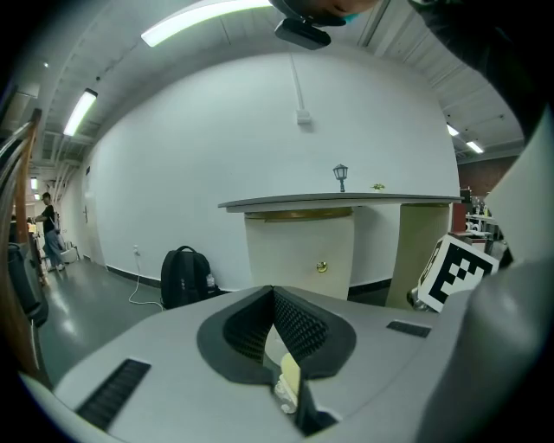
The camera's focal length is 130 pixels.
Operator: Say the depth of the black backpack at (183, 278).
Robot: 71.1 centimetres
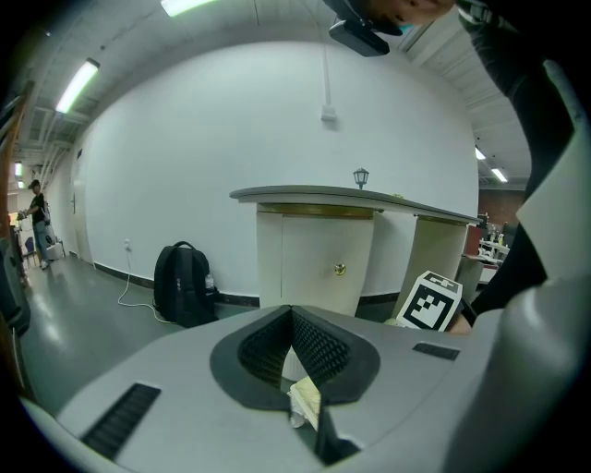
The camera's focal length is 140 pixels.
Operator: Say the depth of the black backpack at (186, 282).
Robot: 63.3 centimetres
